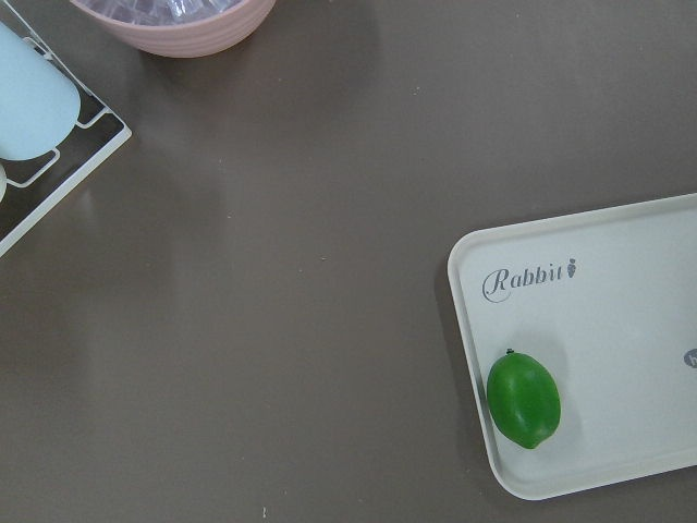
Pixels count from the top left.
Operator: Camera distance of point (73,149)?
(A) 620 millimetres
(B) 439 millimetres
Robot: (B) 439 millimetres
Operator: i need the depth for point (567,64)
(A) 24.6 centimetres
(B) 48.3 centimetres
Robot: (B) 48.3 centimetres
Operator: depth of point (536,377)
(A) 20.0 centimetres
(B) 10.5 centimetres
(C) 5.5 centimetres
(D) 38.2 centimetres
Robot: (D) 38.2 centimetres
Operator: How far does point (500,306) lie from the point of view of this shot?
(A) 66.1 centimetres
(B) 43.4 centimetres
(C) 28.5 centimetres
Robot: (B) 43.4 centimetres
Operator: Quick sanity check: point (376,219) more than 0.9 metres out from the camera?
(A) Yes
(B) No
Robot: (B) No
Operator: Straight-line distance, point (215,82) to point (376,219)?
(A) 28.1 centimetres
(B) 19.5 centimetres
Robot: (B) 19.5 centimetres
